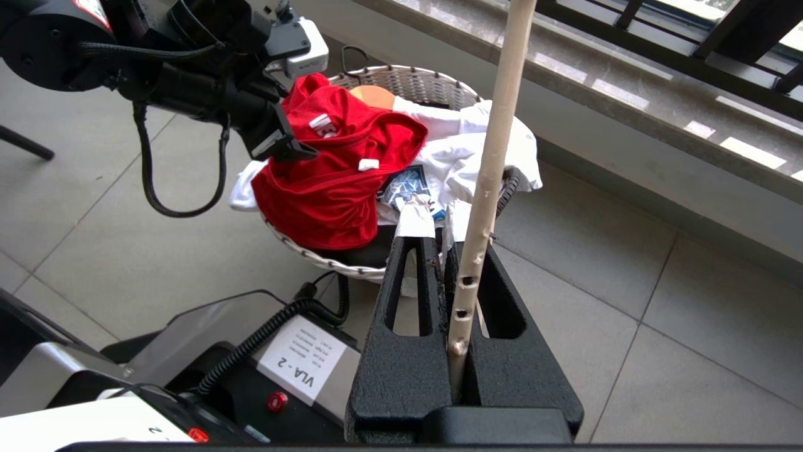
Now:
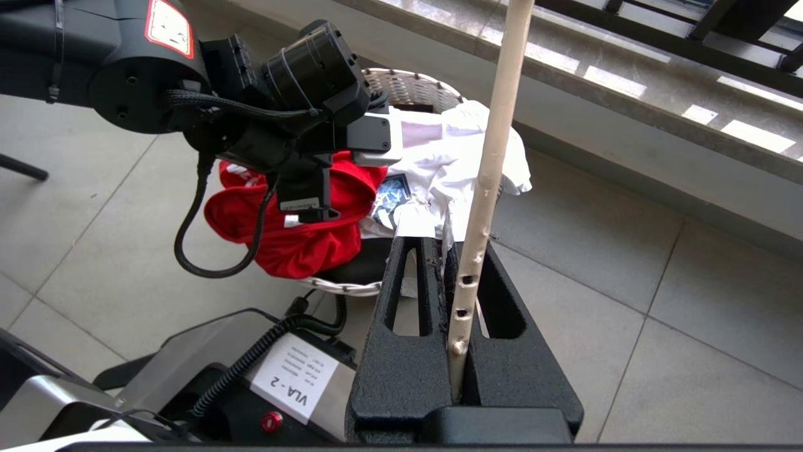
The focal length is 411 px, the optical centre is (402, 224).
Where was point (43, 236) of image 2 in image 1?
[45, 215]
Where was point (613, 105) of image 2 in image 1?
[619, 116]
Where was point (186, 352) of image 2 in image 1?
[193, 330]
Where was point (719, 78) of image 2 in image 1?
[717, 96]
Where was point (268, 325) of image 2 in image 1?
[278, 306]
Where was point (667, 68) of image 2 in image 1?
[670, 84]
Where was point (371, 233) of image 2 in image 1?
[386, 220]
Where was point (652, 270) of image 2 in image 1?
[646, 279]
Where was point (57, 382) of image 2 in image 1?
[65, 350]
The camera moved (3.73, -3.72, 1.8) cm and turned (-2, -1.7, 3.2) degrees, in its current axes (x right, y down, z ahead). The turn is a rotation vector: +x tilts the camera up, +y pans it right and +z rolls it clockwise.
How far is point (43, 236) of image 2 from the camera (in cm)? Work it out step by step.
In image 1: (45, 215)
Lens distortion: small
With the camera's turn undone = (45, 215) rotated by (2, 1.7, -3.2) degrees = (65, 220)
Disparity in x = 65 - 43 = 22 px
Pixels from centre = 65 - 402 = -337 px
Depth = (focal length × move right - pixels from centre × move ahead) / disparity = (411 × 3.73 - (-337) × 1.8) / 22 = (1533.03 - (-606.6)) / 22 = 2139.63 / 22 = 97.3 cm
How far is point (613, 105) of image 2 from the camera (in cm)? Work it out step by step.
In image 1: (619, 116)
Lens distortion: small
With the camera's turn undone = (619, 116) rotated by (2, 1.7, -3.2) degrees = (630, 86)
Disparity in y = 86 - 105 = -19 px
Pixels from centre = 86 - 224 = -138 px
Depth = (focal length × move down - pixels from centre × move ahead) / disparity = (411 × (-3.72) - (-138) × 1.8) / (-19) = (-1528.92 - (-248.4)) / (-19) = -1280.52 / (-19) = 67.4 cm
